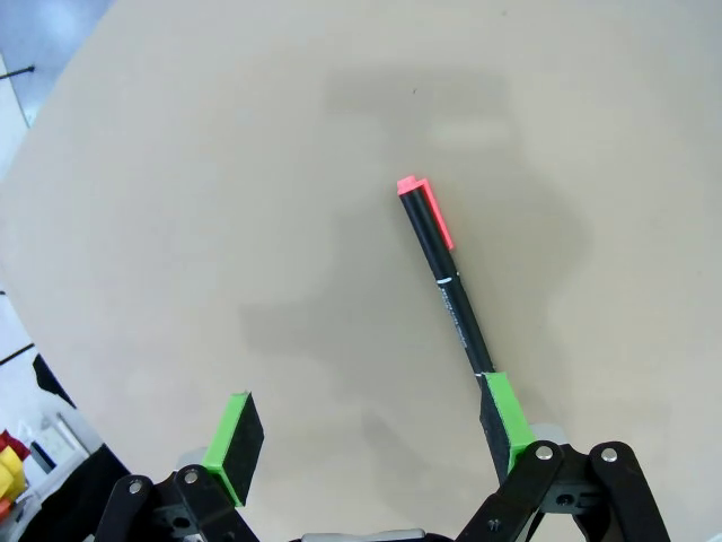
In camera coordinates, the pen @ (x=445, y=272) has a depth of 17.9 cm.
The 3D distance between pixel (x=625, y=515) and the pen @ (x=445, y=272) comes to 12.8 cm.
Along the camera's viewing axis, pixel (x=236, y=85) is 18.2 cm out.
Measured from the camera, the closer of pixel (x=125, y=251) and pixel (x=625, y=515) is pixel (x=625, y=515).
